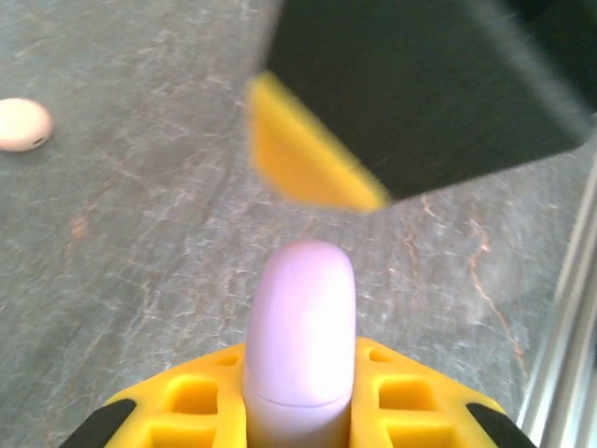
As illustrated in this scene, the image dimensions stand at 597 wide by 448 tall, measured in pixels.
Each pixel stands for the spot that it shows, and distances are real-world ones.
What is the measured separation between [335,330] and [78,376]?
0.24m

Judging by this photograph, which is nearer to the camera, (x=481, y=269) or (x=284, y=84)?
(x=284, y=84)

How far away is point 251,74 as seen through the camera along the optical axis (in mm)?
408

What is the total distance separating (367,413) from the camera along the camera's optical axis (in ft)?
0.19

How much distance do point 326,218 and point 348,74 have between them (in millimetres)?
273

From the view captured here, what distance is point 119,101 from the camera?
1.160ft

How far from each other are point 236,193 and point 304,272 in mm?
267

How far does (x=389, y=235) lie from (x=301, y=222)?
83mm

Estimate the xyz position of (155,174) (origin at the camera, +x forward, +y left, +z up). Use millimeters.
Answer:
(322, 122, 45)

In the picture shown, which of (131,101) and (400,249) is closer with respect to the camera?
(400,249)

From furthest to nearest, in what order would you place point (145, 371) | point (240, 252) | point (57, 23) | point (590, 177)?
point (590, 177) > point (57, 23) > point (240, 252) > point (145, 371)

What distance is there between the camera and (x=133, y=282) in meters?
0.27

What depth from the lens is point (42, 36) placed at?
375 millimetres

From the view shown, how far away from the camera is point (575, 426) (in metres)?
0.28

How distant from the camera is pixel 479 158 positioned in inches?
2.49

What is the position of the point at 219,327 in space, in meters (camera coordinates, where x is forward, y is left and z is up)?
(0.269, 0.055, -0.075)

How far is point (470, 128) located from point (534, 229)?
387mm

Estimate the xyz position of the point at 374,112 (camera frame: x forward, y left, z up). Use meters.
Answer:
(0.064, -0.014, 0.020)

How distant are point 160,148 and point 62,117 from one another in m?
0.09

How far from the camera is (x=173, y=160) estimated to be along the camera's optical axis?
13.09 inches

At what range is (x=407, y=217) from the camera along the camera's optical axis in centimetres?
35.2

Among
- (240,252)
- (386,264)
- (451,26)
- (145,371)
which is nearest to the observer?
(451,26)

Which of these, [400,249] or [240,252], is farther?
[400,249]
